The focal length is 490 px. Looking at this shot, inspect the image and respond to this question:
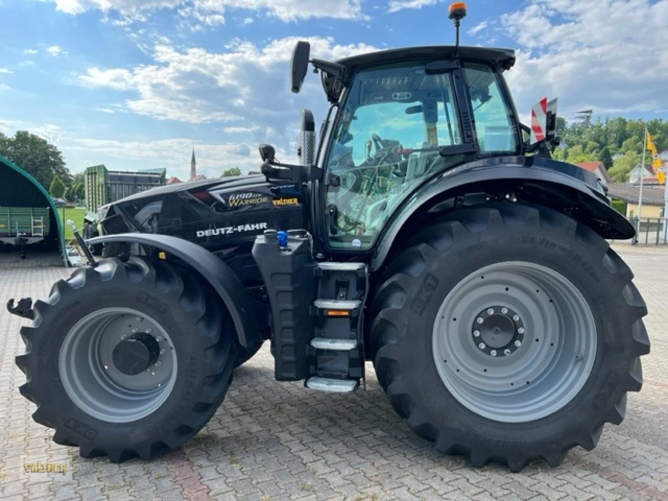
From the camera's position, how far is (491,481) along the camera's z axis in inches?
114

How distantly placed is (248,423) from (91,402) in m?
1.12

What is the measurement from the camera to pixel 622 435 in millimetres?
3586

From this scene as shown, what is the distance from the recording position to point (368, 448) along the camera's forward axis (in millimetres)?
3332

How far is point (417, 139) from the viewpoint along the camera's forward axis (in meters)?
3.53

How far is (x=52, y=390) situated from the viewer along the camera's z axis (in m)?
3.13

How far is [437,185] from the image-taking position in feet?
10.4

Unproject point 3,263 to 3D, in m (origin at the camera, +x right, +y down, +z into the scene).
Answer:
(-9.56, 0.39, 14.10)

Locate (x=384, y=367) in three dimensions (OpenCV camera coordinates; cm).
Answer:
(32, 73, 305)

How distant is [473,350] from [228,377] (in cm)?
165

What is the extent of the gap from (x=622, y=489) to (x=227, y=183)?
3411 millimetres

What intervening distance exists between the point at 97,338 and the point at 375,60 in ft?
9.10

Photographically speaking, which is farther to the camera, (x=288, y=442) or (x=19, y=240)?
(x=19, y=240)

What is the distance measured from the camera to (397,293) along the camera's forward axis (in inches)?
120

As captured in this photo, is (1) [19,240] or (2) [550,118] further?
(1) [19,240]

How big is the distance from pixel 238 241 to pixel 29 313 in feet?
5.17

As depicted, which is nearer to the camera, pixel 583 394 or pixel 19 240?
pixel 583 394

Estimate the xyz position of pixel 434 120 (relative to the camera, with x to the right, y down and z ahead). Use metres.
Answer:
(0.73, -0.94, 3.53)

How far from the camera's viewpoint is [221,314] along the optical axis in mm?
3281

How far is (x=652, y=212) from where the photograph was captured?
4962 centimetres

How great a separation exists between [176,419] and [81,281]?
109 cm
